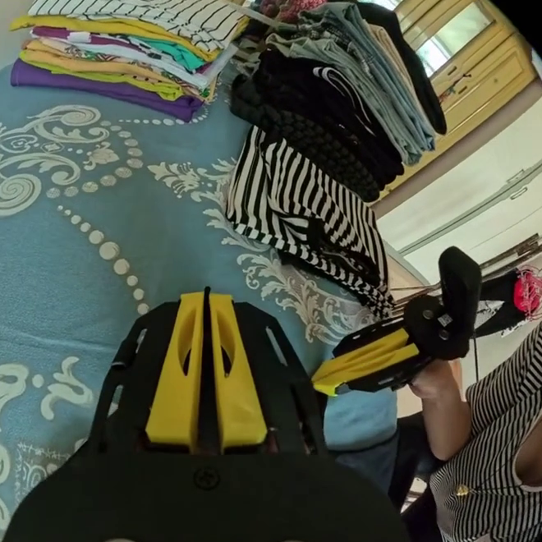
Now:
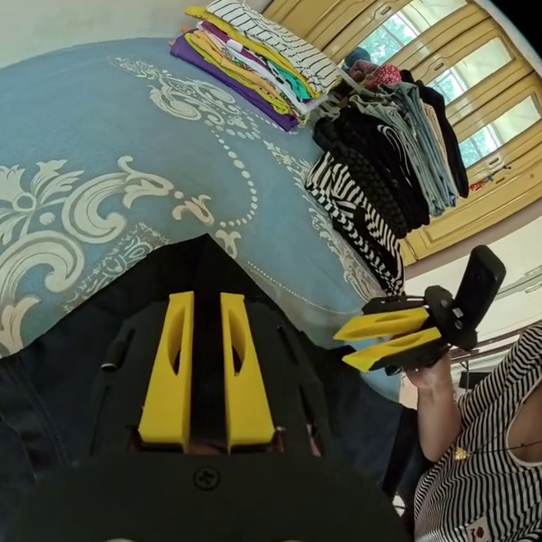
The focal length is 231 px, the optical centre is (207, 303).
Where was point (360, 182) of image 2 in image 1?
[307, 151]
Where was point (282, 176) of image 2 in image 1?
[185, 221]
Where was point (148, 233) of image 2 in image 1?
[32, 455]
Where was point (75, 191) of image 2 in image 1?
out of view
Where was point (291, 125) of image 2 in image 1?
[191, 110]
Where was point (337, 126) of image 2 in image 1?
[259, 85]
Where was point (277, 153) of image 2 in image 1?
[175, 178]
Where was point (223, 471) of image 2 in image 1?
on the gripper
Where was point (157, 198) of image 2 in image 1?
[18, 400]
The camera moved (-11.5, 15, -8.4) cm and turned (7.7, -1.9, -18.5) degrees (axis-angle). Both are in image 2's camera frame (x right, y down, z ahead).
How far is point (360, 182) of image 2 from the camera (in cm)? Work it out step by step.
Same point in image 1: (307, 151)
Lens distortion: too large to triangulate
Depth by eye ≈ 48.6 cm
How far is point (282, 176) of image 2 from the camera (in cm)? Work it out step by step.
Same point in image 1: (185, 221)
Lens distortion: too large to triangulate
Depth by eye ≈ 33.4 cm
